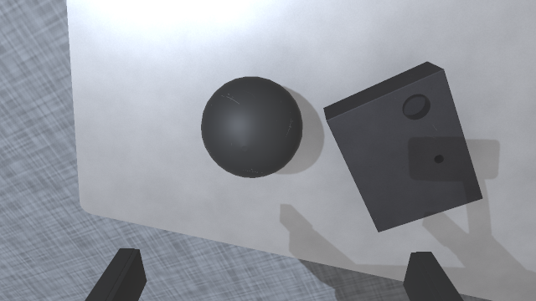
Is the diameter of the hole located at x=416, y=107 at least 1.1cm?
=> Yes
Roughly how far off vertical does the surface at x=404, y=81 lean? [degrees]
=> 1°
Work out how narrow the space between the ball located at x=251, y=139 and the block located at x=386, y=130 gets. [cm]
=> 1.6cm
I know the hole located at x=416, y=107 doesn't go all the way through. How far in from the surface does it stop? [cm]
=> 1.0cm
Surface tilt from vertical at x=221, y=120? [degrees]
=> 53°
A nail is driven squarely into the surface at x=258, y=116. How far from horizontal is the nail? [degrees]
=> 54°
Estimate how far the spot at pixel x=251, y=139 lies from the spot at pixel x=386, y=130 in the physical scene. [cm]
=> 9.3cm
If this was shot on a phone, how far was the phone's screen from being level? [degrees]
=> 25°
